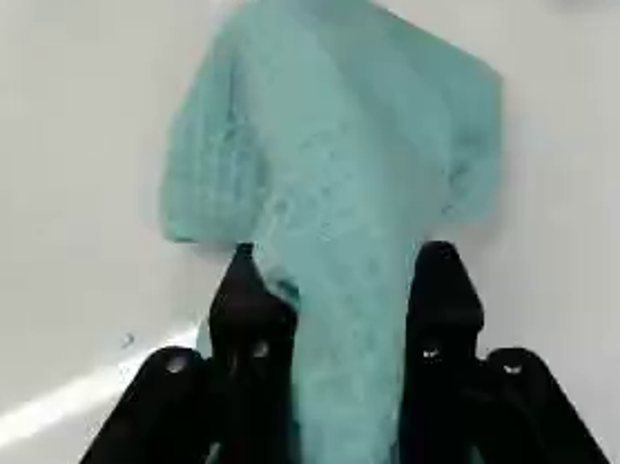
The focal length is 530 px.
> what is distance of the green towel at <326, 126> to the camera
approx. 12.6 centimeters
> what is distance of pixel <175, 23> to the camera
approx. 28.8 centimeters
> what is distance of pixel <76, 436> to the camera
approx. 24.1 centimeters
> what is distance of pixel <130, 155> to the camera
approx. 27.1 centimeters
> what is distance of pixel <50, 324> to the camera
approx. 25.4 centimeters
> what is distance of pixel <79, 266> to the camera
approx. 25.9 centimeters
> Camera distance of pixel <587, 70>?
approx. 25.2 centimeters
